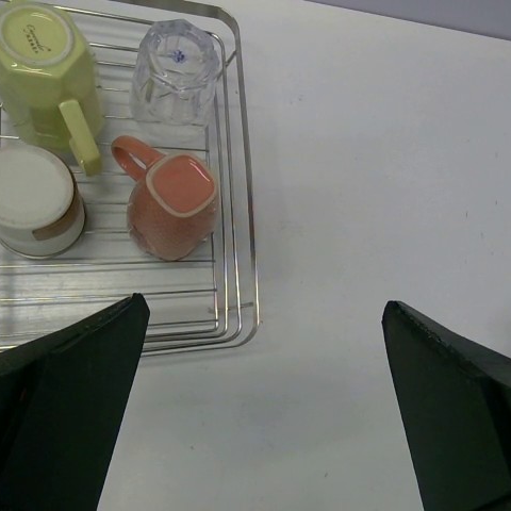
Suppose the pale yellow mug at (39, 61) is moved to where the salmon-pink mug at (171, 212) now sits. Which way does it go in the image, left or right?
Answer:
right
Suppose the salmon-pink mug at (171, 212) stays put and the pale yellow mug at (39, 61) is blown toward it. Would the pale yellow mug at (39, 61) drift to the right in the photo?
Answer:
yes
Reading the photo as a north-up map, which of the pale yellow mug at (39, 61) or the salmon-pink mug at (171, 212) would you reach first when walking in from its southern edge?
Answer:
the salmon-pink mug
In normalised coordinates running from -1 at the left edge to +1 at the right edge, is the dish rack at (3, 298)'s horizontal coordinate positive or negative?
Answer:
negative
Scanning the photo bottom row first and moving up, which gets encountered later, the salmon-pink mug at (171, 212) or the pale yellow mug at (39, 61)?
Answer:
the pale yellow mug
